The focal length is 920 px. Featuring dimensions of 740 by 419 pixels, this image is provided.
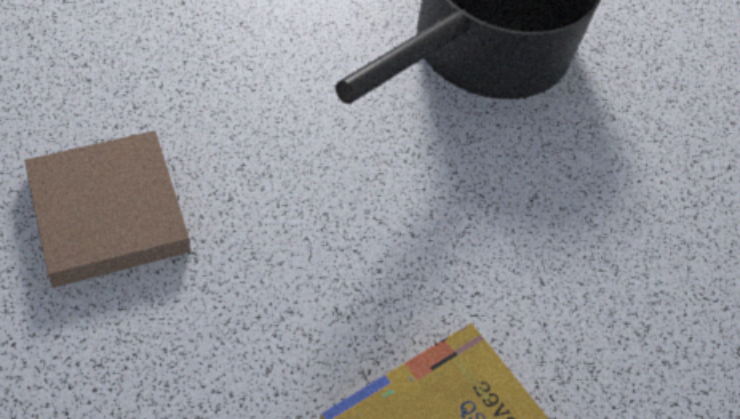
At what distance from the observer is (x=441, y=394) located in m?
0.72

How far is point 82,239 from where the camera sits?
75.6 cm

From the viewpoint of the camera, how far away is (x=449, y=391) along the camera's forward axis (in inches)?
28.52

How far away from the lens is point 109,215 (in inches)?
30.39

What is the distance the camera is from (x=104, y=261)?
0.75m

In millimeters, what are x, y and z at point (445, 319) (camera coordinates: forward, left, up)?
(783, -62, -92)

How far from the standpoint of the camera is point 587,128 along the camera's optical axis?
36.16 inches

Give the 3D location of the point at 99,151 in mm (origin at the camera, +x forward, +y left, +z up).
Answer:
(807, 242, 52)

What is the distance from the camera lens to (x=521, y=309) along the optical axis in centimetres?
79.7

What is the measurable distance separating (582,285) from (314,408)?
0.26m

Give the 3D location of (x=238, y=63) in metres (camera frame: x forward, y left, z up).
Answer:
(0.915, 0.132, 0.148)

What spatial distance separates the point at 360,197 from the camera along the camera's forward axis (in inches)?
33.13

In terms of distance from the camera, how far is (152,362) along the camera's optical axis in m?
0.73
